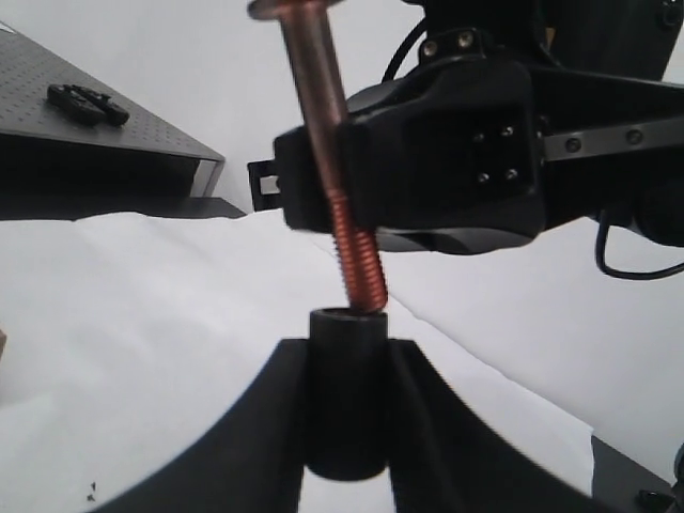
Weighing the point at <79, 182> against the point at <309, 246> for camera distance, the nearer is the point at <79, 182>.
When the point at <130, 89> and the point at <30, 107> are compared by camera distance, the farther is the point at <130, 89>.
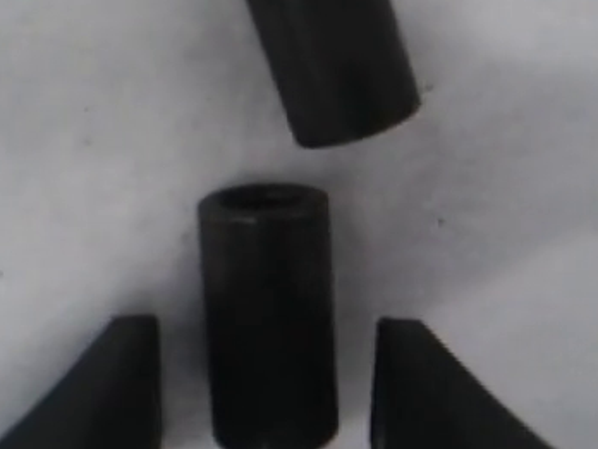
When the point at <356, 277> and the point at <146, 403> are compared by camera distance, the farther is the point at <356, 277>.
